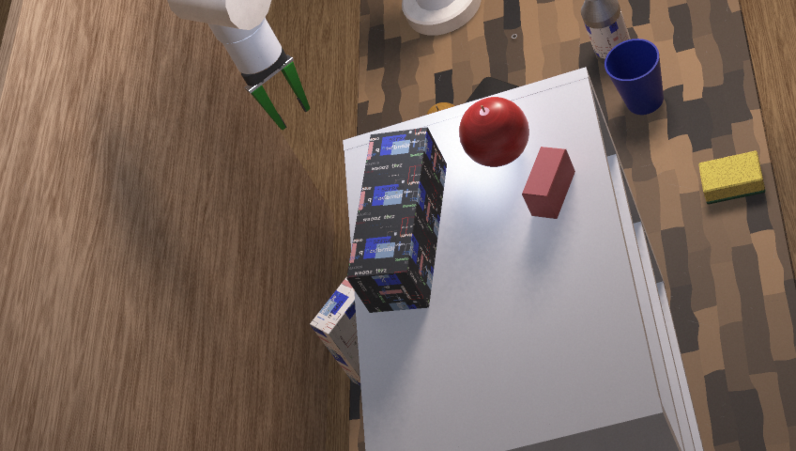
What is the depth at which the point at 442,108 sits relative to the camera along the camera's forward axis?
2.32 m

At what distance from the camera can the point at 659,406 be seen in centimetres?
141.3

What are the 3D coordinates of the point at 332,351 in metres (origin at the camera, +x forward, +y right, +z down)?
(2.059, -0.094, 0.182)

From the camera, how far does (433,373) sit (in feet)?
5.01

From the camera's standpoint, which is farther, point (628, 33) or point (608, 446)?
point (628, 33)

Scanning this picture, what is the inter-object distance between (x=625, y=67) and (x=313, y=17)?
1.48 m

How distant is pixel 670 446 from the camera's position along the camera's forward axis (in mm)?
1463

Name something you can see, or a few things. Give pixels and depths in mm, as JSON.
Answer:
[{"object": "cup", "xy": [636, 74], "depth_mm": 2254}, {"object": "sponge", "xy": [731, 178], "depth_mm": 2074}]

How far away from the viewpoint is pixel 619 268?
152.5 cm

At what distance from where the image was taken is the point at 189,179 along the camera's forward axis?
245.5 cm

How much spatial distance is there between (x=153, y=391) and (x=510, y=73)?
0.78 m

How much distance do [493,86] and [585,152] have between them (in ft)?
2.49

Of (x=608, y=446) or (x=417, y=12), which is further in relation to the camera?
(x=417, y=12)

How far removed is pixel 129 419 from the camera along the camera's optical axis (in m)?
2.08

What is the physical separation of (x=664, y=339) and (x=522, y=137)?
361mm

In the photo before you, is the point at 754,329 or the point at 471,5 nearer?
the point at 754,329

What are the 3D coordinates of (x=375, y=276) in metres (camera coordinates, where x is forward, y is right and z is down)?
(1.540, -0.024, 0.055)

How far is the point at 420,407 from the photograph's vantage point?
1.51 m
